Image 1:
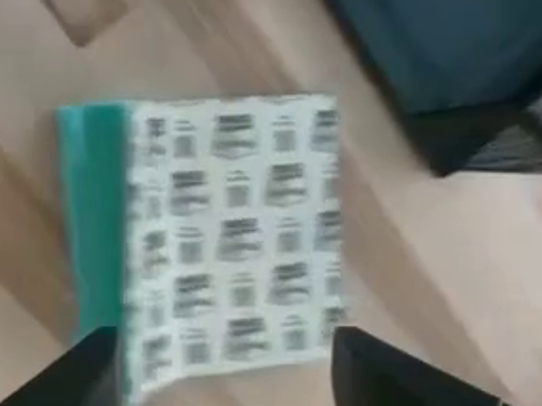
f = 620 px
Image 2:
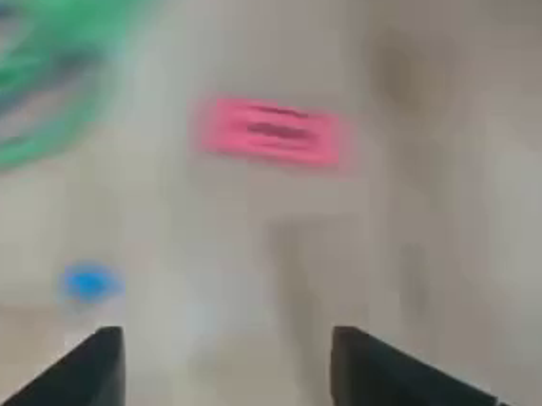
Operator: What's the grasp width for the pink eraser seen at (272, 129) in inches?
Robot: 0.9
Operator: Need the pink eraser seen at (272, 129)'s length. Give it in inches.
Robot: 2.1
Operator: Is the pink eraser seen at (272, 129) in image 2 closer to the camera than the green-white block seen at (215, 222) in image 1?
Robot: No.
